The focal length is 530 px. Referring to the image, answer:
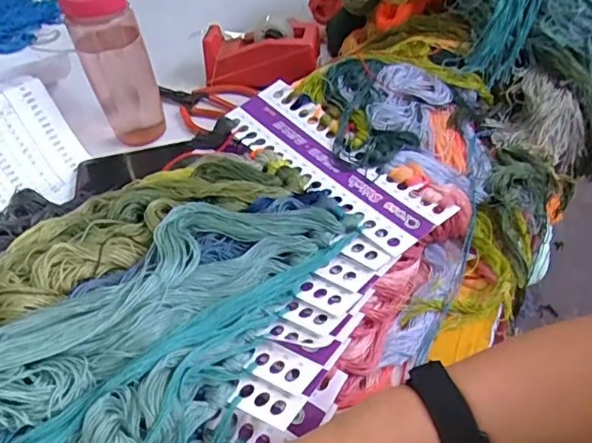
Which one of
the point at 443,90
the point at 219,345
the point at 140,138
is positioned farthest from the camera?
the point at 140,138

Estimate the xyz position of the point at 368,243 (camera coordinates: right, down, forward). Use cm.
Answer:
(5.9, 1.8, 42.5)

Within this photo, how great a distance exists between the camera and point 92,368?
1.143 feet

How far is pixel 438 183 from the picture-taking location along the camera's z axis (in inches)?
18.88

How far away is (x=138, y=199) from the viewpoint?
459 mm

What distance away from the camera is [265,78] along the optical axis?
0.694 meters

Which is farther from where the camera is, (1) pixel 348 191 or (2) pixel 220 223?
(1) pixel 348 191

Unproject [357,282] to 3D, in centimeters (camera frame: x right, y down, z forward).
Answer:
(4.7, 4.7, 40.0)

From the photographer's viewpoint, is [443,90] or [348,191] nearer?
[348,191]

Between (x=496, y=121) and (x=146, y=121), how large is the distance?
407mm

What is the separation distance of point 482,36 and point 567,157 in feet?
0.548

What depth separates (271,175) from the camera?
47.5 cm

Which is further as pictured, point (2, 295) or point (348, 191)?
point (348, 191)

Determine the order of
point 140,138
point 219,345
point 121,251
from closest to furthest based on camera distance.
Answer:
point 219,345 → point 121,251 → point 140,138

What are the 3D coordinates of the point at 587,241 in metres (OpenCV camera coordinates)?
(0.709, 0.049, 1.248)

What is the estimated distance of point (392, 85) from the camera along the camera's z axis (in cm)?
55.0

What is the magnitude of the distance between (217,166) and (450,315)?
24.3 cm

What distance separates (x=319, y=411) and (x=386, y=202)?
0.609 feet

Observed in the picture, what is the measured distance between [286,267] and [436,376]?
0.497 ft

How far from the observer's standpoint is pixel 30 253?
1.401 feet

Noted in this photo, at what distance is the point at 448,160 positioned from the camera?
1.663ft

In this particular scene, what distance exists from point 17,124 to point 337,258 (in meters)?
0.396

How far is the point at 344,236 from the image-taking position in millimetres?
432
